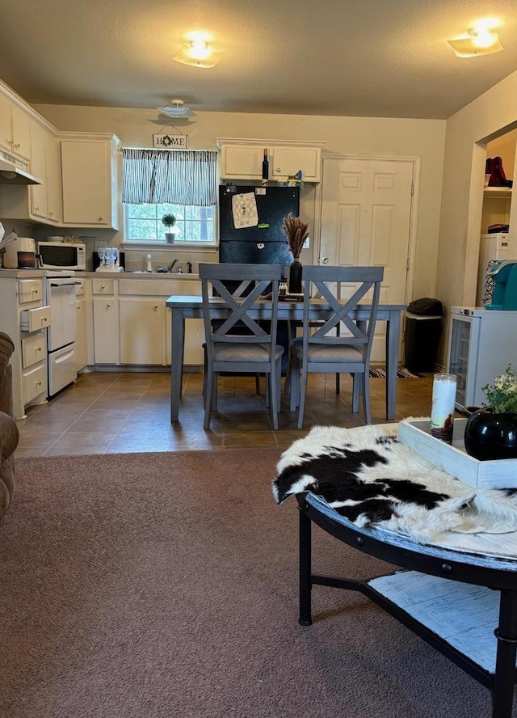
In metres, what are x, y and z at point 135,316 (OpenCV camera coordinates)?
(-1.13, -0.39, 4.76)

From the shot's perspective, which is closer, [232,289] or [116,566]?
[116,566]

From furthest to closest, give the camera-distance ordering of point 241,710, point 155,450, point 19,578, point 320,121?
point 320,121, point 155,450, point 19,578, point 241,710

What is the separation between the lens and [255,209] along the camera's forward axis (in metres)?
4.86

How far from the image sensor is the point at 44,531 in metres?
1.88

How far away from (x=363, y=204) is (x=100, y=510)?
430 cm

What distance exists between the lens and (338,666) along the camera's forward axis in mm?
1240

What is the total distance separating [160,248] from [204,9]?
7.97 ft

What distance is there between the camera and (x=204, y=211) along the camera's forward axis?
5.34 meters

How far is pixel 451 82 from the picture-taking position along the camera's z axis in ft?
13.8

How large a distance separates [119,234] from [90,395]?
2.00 metres

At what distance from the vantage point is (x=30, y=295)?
335 centimetres

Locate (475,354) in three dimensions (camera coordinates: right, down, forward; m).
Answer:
(1.48, -0.03, 3.54)

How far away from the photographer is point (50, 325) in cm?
366

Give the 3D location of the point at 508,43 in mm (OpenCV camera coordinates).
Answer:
(1664, -2099, 3459)

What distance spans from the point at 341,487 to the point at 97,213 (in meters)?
4.42

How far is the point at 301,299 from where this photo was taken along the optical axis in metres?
3.45

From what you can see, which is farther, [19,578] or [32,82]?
[32,82]

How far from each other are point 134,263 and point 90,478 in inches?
129

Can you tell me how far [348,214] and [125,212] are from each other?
2268 mm

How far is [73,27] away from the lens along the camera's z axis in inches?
133

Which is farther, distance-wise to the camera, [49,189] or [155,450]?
[49,189]

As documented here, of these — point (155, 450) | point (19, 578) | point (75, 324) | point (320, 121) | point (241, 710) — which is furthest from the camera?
point (320, 121)
